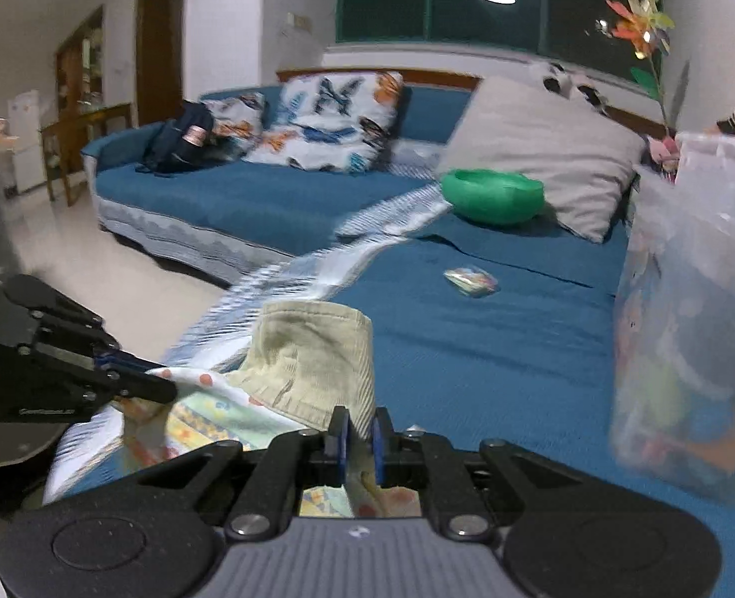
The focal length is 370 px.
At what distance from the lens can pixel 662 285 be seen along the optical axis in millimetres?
267

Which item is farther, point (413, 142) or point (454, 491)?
point (413, 142)

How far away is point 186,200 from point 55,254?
4.012 feet

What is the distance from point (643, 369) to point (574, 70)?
1857 millimetres

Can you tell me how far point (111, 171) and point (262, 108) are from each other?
2.764 ft

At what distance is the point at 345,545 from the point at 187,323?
1150 mm

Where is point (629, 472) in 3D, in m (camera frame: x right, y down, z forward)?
(0.257, 0.162, 0.266)

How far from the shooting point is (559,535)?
0.150 feet

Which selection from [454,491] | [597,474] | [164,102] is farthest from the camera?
[164,102]

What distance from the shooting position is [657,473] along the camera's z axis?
251 millimetres

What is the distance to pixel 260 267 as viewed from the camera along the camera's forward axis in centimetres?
100.3

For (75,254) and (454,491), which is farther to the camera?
(75,254)

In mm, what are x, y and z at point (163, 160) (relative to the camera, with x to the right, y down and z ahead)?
(-847, -598, 1320)

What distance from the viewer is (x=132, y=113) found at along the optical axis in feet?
8.170

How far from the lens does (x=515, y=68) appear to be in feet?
5.022

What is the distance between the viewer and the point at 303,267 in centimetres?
56.9

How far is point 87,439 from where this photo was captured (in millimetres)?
284

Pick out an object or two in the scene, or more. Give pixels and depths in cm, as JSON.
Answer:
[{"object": "grey pillow", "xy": [544, 150], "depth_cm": 92.6}, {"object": "backpack", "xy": [179, 135], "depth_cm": 130.2}]
